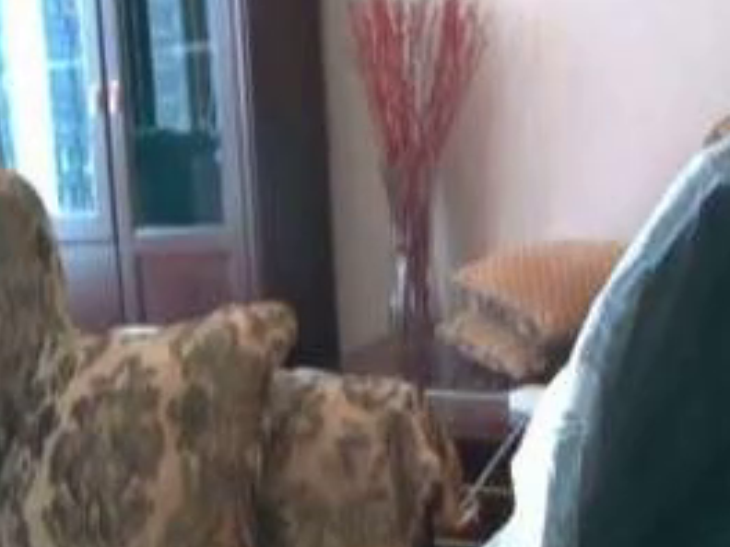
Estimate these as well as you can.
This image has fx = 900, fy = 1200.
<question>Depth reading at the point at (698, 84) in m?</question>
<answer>2.35 m</answer>
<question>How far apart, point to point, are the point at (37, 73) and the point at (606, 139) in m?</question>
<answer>1.70 m</answer>
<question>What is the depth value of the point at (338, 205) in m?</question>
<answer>2.87 m</answer>
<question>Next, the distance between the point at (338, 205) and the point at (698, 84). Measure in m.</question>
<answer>1.13 m</answer>
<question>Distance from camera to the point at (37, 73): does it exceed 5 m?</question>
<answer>no</answer>
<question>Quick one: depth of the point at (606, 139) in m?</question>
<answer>2.48 m</answer>
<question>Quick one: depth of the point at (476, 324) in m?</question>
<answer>2.22 m</answer>
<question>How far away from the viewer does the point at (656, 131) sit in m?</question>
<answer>2.41 m</answer>
